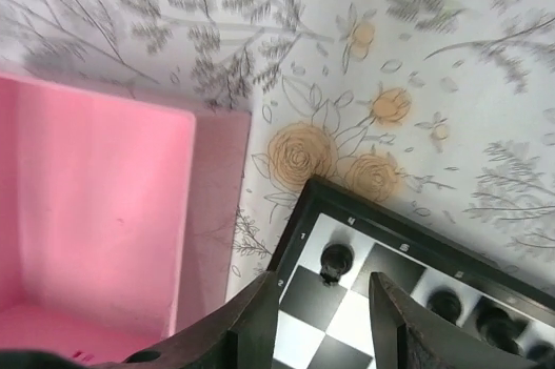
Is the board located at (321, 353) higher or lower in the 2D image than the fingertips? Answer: lower
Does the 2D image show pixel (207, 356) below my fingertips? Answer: yes
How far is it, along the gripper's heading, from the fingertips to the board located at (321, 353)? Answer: 21 mm
